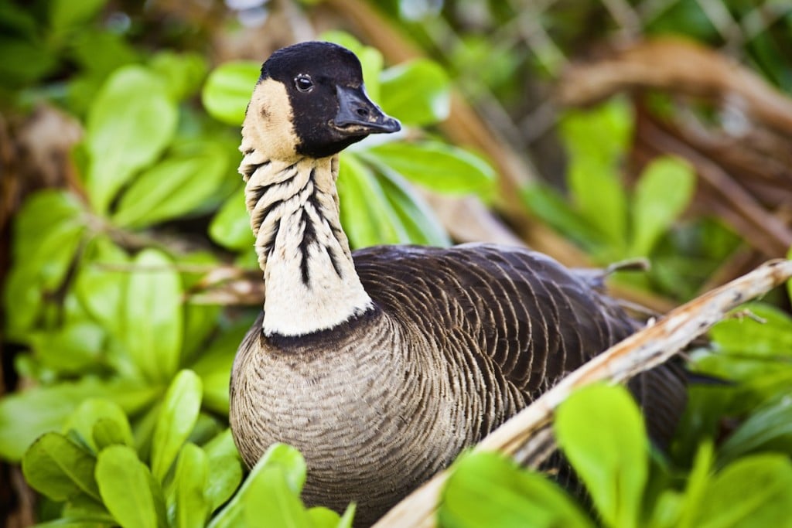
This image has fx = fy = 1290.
[INFO] true width of the broad green leaf at (126, 131) (millimetres): 62
[INFO] the broad green leaf at (126, 131) real-world length (millimetres): 110
[INFO] the broad green leaf at (126, 131) distance from lens (millimetres): 956
